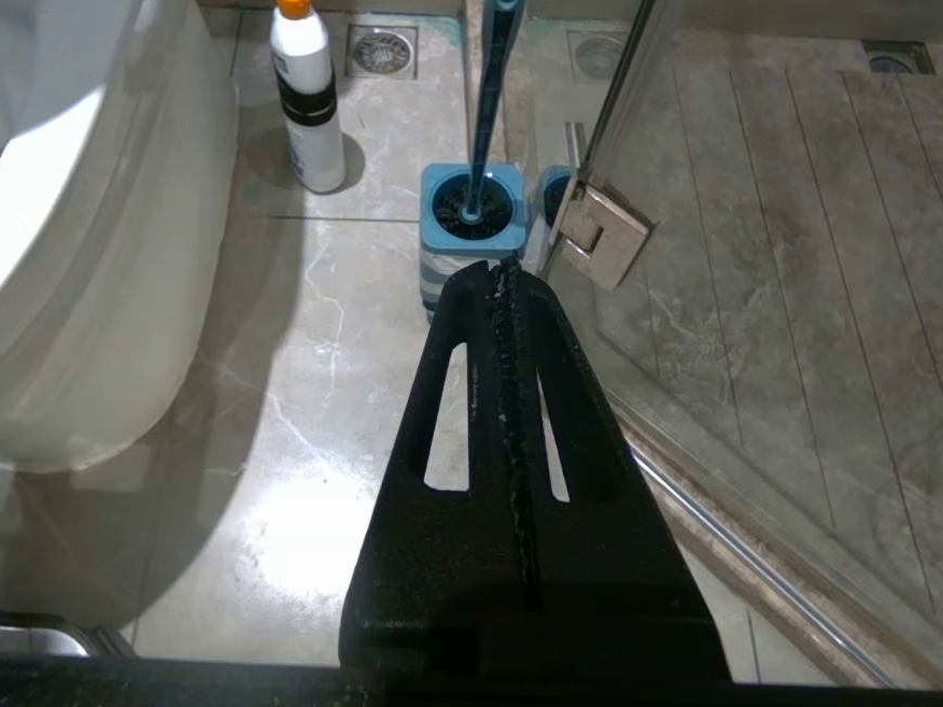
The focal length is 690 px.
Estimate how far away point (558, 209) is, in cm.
52.6
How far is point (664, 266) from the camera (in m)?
0.47
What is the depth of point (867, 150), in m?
0.33
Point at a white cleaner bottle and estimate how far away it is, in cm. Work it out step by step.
Location: (301, 57)
Opposite edges: (279, 88), (333, 80)
Size in the image = sqrt((333 - 279)^2 + (88 - 80)^2) = 55 px
Actual size: about 5.5 cm
Depth = focal length * actual size / size in the image = 690 * 5.5 / 55 = 69.0 cm
